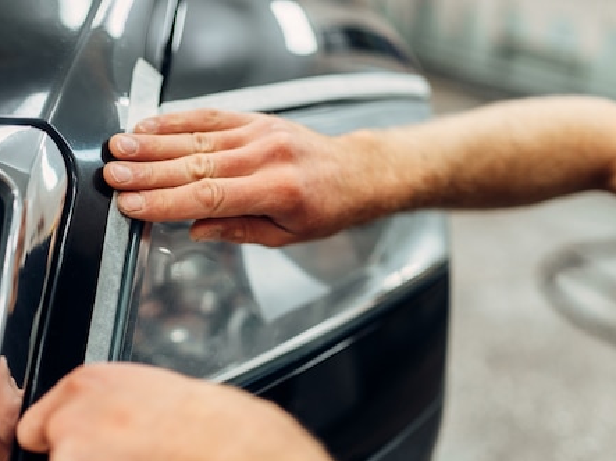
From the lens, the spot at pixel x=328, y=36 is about 105.8 centimetres away.
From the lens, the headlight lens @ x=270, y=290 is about 95.4 centimetres away.
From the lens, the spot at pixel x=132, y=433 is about 69.3 centimetres away.
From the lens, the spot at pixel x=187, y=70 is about 90.5 centimetres away.
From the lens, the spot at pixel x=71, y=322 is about 81.3 centimetres away.
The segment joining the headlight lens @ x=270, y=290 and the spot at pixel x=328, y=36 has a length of 24.4 centimetres.
